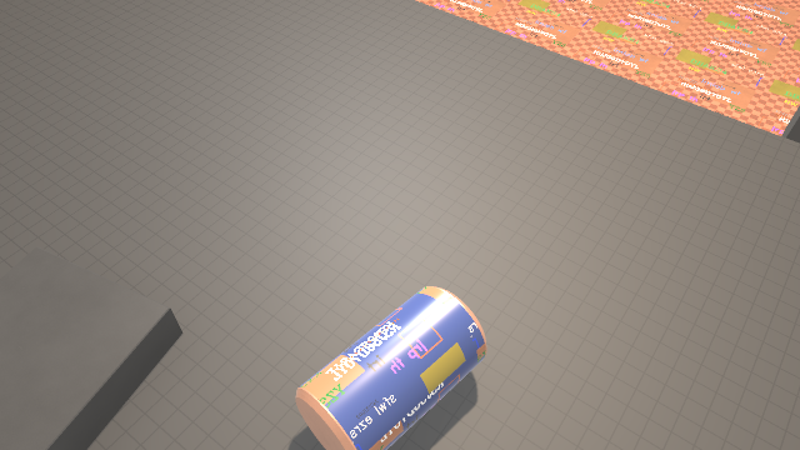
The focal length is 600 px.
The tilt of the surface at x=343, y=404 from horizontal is 10 deg.
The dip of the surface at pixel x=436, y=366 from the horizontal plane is 47 deg.
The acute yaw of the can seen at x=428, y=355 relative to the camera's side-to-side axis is 44 deg.
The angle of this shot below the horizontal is 49 deg.
